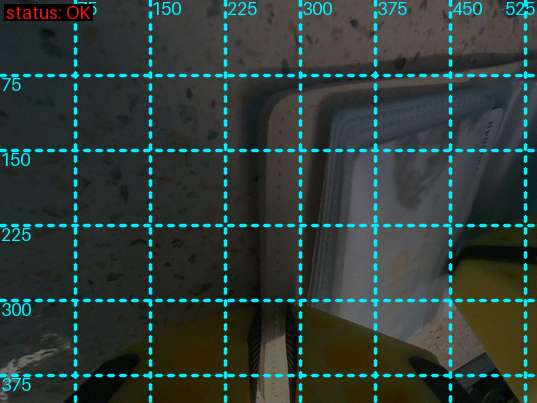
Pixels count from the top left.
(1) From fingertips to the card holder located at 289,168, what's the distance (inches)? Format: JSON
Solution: {"value_in": 1.9}
